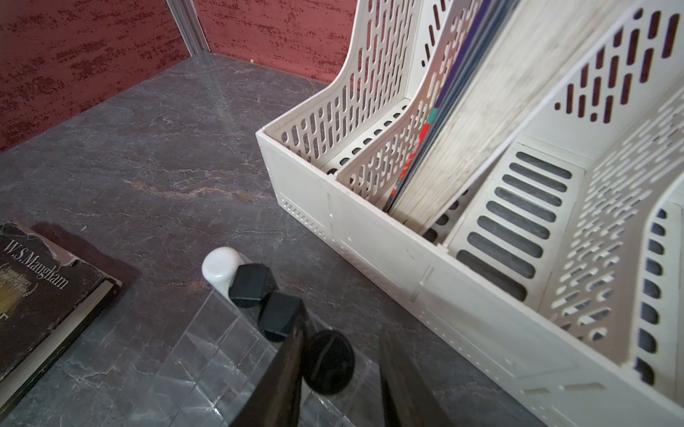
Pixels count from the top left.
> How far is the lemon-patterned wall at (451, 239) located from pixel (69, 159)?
I can't tell, because I don't see any lemon-patterned wall.
> Is pixel (419, 301) nearer the camera than pixel (617, 351), or is it the reverse?
Pixel (617, 351).
> Hey, which is nearer the camera, pixel (428, 270) or pixel (83, 135)?
Pixel (428, 270).
